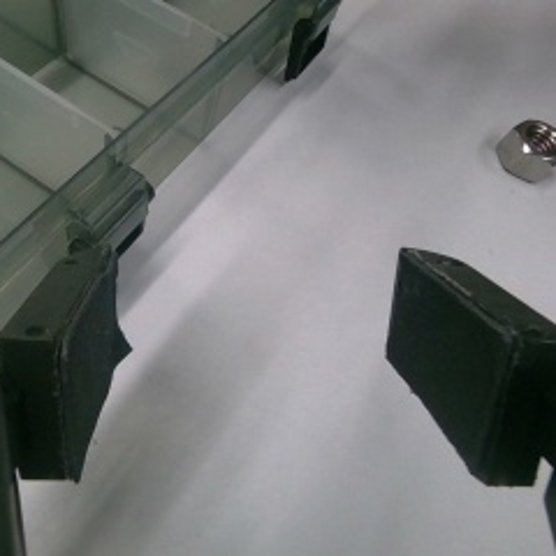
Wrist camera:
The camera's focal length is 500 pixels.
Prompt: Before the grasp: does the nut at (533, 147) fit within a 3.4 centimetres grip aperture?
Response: yes

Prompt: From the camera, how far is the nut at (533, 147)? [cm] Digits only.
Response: 18.6

